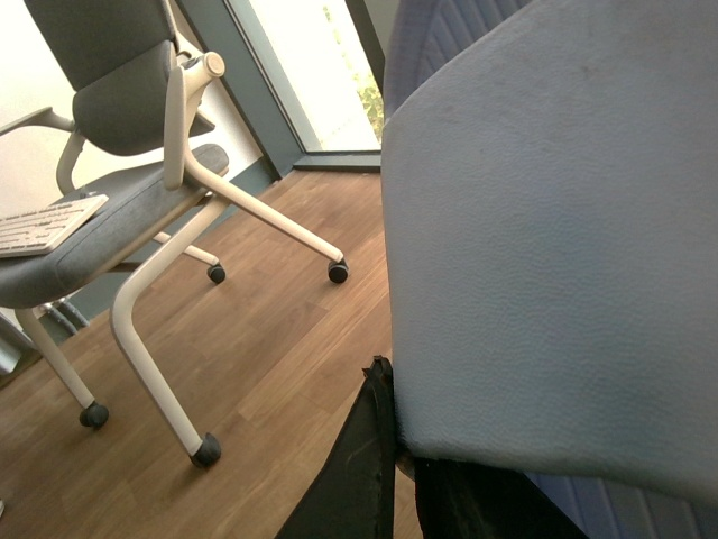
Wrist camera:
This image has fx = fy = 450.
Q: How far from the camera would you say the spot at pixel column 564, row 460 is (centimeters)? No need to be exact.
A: 6
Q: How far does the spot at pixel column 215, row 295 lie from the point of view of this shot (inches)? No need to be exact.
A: 51
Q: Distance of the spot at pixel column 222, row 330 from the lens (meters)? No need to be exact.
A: 1.14
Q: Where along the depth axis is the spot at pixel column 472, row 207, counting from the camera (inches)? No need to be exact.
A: 3
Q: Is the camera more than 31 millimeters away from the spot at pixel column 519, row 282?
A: yes
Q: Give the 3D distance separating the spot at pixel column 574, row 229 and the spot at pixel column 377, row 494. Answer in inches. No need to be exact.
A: 2
